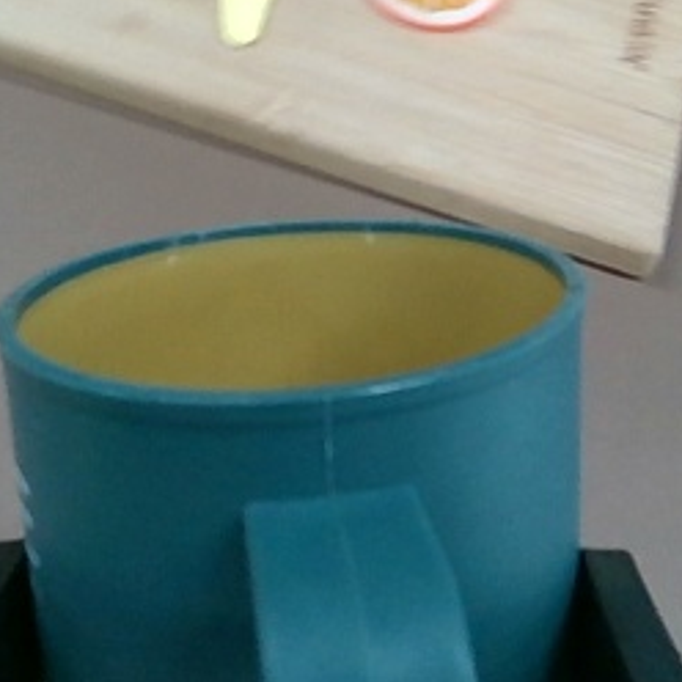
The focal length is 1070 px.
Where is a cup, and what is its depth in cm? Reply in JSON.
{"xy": [298, 488], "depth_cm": 10.6}
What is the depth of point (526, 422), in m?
0.117
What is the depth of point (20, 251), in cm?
35.4
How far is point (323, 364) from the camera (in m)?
0.173
